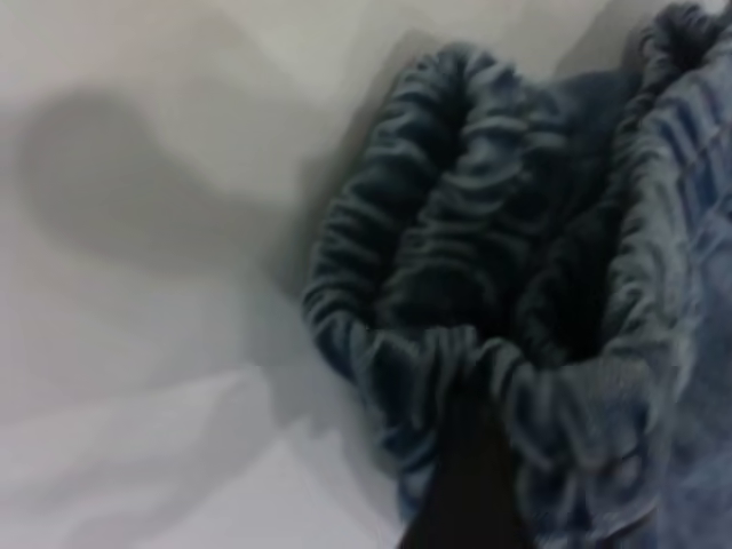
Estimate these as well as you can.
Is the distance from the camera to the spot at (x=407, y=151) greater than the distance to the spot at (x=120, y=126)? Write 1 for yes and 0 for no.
1
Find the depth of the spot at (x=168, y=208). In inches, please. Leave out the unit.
4.1
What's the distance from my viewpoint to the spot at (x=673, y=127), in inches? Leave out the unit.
5.4
